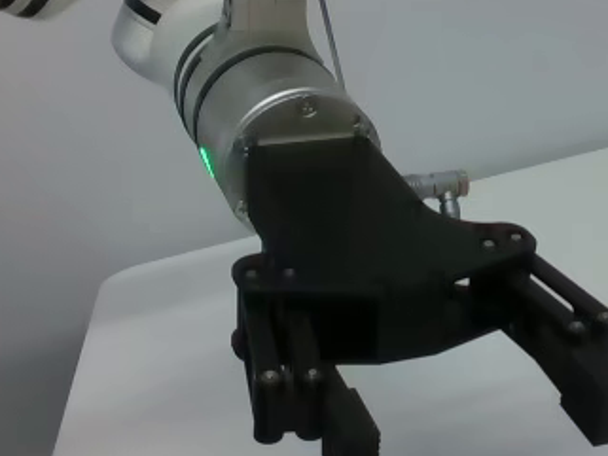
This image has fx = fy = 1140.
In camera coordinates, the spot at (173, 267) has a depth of 82.7cm.
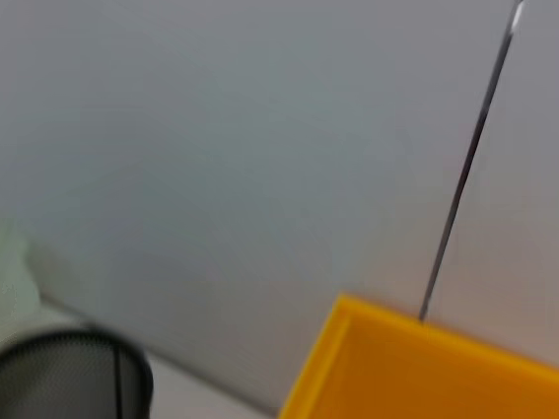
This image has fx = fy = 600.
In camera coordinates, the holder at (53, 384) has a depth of 29.4cm.
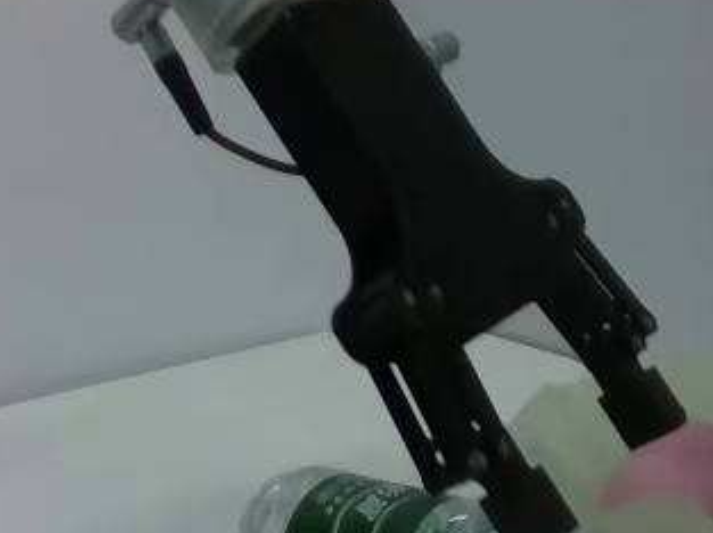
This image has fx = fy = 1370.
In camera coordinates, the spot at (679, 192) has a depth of 71.3cm.
